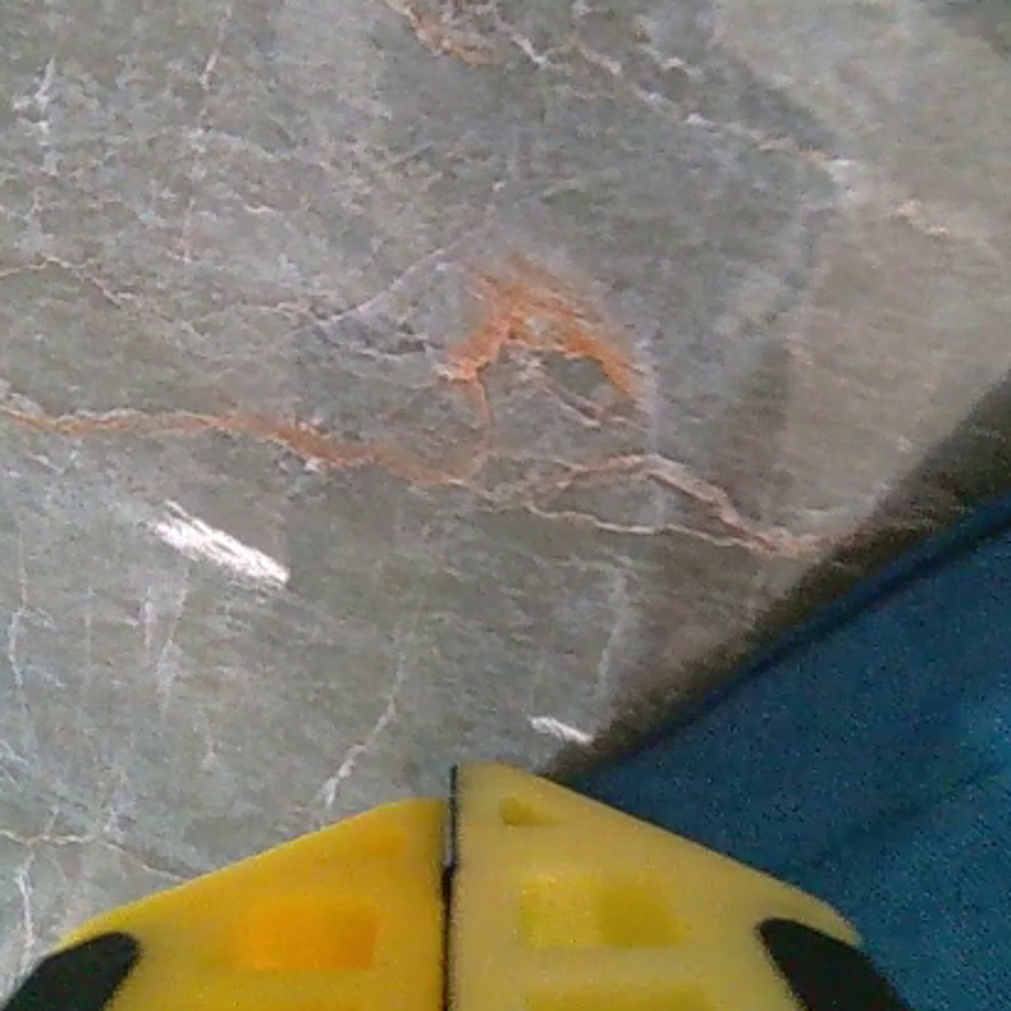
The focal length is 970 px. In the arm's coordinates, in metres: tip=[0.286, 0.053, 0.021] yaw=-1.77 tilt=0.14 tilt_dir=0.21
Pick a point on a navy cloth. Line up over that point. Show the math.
Navy cloth: at (985, 753)
Going straight down, the gripper lands at: (455, 742)
Error right in the picture ≈ 0.051 m
Error up in the picture ≈ 0.006 m
Picture right, in the arm's axes = (cos(yaw), sin(yaw)) = (cos(-1.77), sin(-1.77)) = (-0.198, -0.980)
Picture up, in the arm's axes = (-sin(yaw), cos(yaw)) = (0.980, -0.198)
Move = error right × picture right + error up × picture up = 0.051 × (-0.198, -0.980) + 0.006 × (0.980, -0.198) = (-0.004, -0.051) m
Target = tip + move = (0.286, 0.053) + (-0.004, -0.051) = (0.282, 0.002) m
Length of the move = √((-0.004)² + (-0.051)²) = 0.051 m
Already lined up (within 0.02 m)? 0.051 ≥ 0.02, so no
